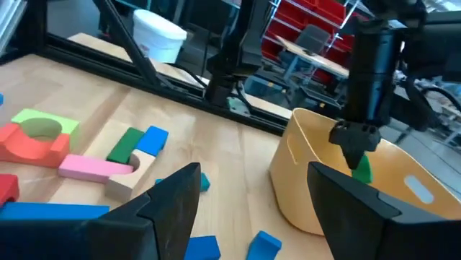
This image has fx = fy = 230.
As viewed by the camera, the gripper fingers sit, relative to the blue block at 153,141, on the right.
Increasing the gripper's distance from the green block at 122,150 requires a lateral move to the right.
